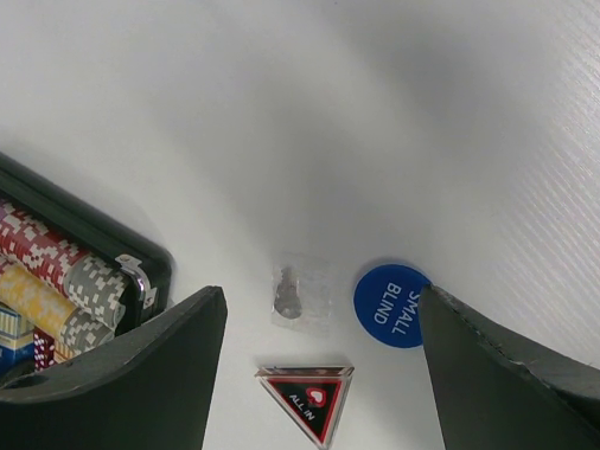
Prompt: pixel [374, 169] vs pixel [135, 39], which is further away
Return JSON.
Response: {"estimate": "pixel [135, 39]"}

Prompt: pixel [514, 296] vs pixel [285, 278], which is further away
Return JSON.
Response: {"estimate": "pixel [285, 278]"}

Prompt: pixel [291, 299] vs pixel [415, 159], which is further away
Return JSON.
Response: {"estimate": "pixel [291, 299]"}

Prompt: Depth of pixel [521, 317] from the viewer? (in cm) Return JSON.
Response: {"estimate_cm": 22}

